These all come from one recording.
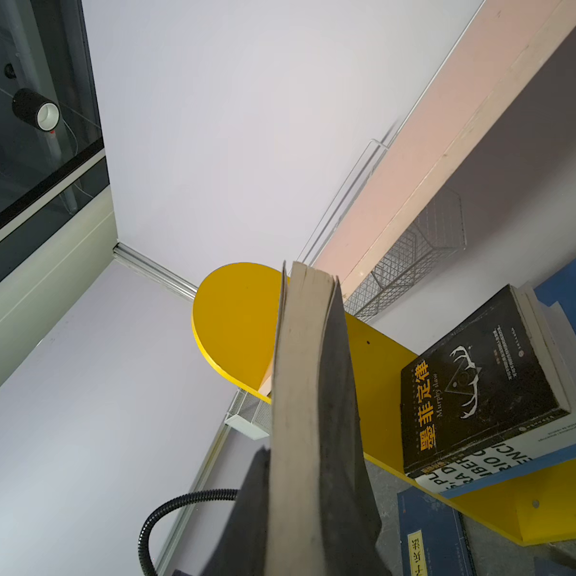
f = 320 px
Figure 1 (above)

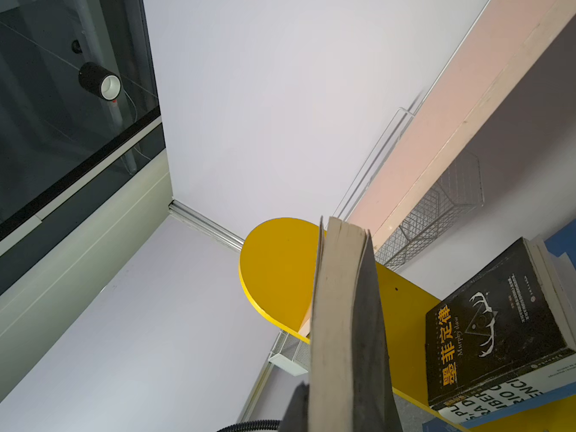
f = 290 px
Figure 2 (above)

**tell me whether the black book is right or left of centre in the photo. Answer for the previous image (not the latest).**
right

